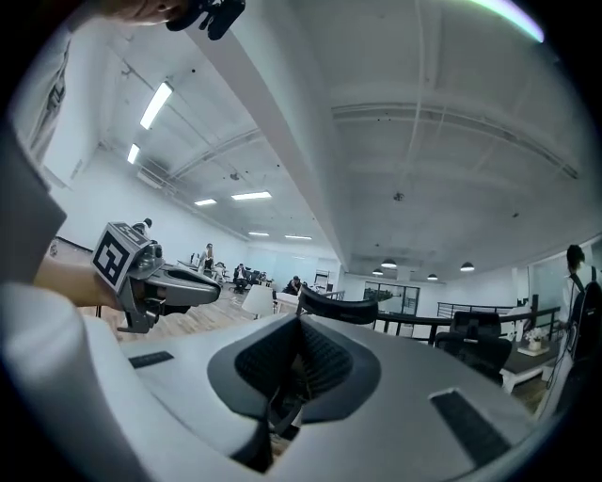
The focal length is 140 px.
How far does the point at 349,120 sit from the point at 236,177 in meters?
2.24

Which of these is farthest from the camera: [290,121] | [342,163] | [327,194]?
[342,163]

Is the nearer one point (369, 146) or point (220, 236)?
point (369, 146)

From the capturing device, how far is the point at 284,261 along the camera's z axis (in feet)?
19.52

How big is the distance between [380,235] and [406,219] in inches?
51.61

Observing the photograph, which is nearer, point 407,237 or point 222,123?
point 222,123

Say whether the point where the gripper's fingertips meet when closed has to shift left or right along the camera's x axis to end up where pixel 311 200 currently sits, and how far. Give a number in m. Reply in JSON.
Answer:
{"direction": "right", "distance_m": 0.154}

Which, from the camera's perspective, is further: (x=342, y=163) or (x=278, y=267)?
(x=278, y=267)

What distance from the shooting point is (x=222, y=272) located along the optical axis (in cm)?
552.3

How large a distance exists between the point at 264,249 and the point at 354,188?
4669 mm

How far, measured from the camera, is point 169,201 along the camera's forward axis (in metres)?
4.14

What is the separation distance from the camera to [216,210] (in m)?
5.96

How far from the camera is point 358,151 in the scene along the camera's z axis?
2.18m

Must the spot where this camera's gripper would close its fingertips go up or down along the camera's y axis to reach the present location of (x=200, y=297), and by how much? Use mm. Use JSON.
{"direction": "down", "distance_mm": 29}

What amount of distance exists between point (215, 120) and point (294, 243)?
5011 mm

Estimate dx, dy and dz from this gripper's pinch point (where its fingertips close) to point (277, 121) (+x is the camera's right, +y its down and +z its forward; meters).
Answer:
(-0.135, -0.819, 0.668)

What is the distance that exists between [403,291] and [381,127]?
6146mm

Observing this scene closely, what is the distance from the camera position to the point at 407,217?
3457mm

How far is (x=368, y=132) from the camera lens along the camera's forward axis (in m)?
1.79

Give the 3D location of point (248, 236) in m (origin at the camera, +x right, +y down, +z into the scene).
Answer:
(-2.518, -0.068, 6.796)

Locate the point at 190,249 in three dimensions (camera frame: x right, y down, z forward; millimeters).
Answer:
(-4581, 497, 5086)

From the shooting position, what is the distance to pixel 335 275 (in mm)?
5267

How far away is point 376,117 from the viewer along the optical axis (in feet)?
4.53

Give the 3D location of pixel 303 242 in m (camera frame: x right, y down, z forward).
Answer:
(0.162, 0.182, 6.017)

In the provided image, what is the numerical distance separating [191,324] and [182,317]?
28.2cm

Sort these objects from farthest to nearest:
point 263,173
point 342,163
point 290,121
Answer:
point 263,173 → point 342,163 → point 290,121

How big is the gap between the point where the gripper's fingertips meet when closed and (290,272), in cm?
577.5
